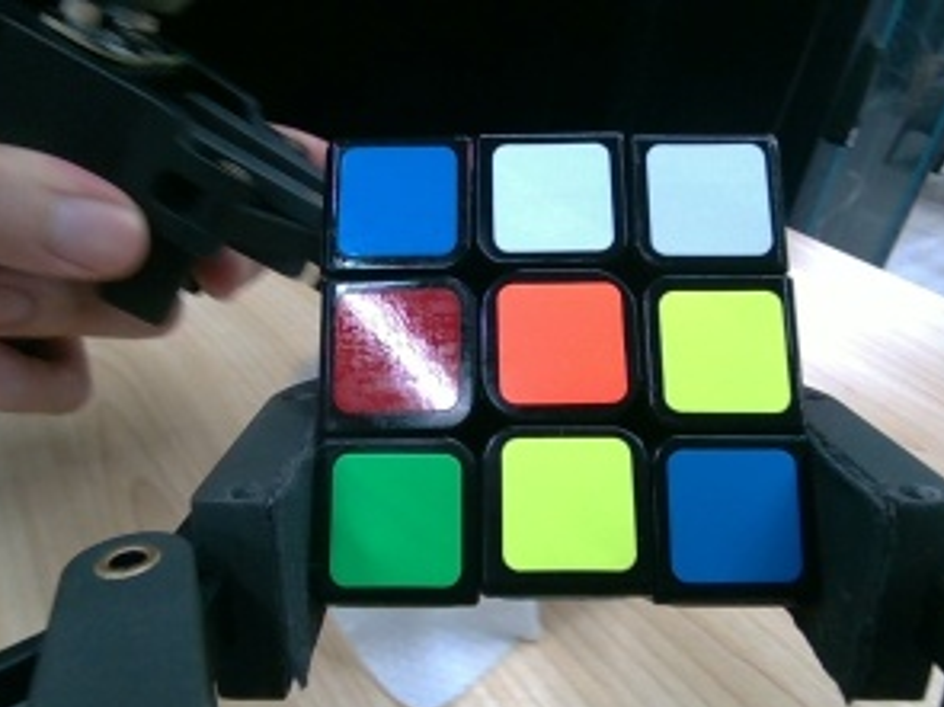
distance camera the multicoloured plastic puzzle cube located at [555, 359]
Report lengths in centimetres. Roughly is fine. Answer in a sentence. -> The depth of the multicoloured plastic puzzle cube located at [555, 359] is 9 cm.
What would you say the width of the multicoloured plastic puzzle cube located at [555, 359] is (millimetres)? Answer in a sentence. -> Width-wise, the multicoloured plastic puzzle cube located at [555, 359] comes in at 59 mm.
